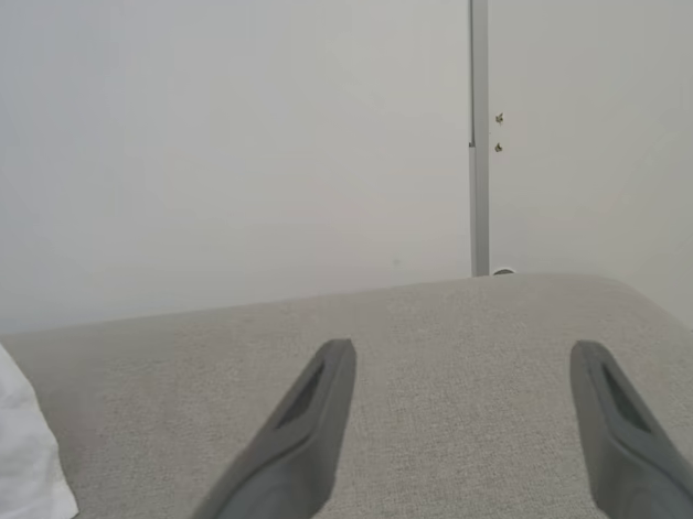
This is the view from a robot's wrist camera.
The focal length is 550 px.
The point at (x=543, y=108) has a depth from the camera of 65.2 centimetres.
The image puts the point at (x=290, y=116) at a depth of 62.6 centimetres.
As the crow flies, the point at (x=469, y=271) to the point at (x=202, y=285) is 33.2 centimetres.
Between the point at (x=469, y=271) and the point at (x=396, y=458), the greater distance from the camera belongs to the point at (x=469, y=271).
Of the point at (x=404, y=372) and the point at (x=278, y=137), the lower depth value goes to the point at (x=404, y=372).
